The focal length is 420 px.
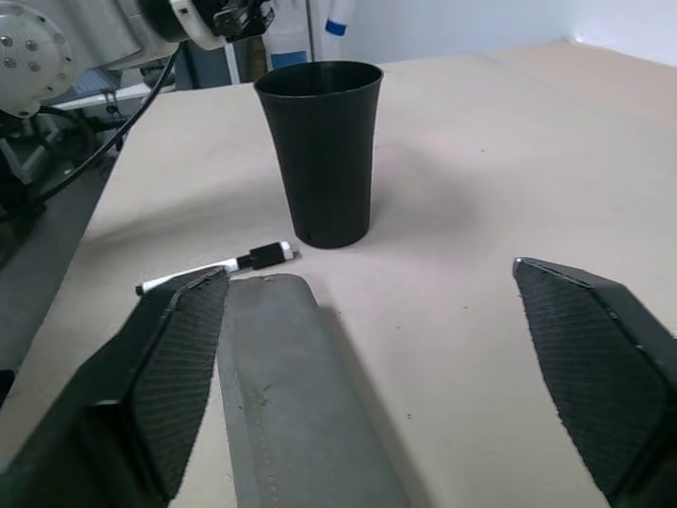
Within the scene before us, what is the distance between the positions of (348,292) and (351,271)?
22mm

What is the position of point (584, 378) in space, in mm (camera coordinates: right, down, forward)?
(46, 23, 73)

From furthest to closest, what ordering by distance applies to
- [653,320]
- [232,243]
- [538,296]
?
[232,243] → [538,296] → [653,320]

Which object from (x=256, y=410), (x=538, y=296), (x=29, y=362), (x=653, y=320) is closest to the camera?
(x=653, y=320)

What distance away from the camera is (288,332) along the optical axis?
0.210m

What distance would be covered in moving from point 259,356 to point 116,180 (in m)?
0.336

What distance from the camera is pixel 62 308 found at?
0.940 feet

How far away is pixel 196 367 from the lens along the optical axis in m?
0.077

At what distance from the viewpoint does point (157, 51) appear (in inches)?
10.83

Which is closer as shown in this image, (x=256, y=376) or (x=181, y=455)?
(x=181, y=455)

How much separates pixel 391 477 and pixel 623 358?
4.45 inches

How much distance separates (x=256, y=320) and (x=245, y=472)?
7.8cm

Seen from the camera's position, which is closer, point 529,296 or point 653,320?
point 653,320

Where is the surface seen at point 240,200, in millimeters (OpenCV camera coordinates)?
(-79, -47, 379)

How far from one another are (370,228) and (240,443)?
201 mm

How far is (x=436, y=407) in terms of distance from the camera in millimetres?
200

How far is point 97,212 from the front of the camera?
389mm

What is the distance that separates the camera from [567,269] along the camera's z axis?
8.6 cm

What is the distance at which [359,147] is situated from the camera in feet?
0.883

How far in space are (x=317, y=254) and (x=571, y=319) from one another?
0.779ft

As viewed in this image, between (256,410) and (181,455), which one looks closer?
(181,455)

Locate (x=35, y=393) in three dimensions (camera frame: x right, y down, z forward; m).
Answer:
(-0.164, 0.079, 0.232)

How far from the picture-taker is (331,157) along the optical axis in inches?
10.22
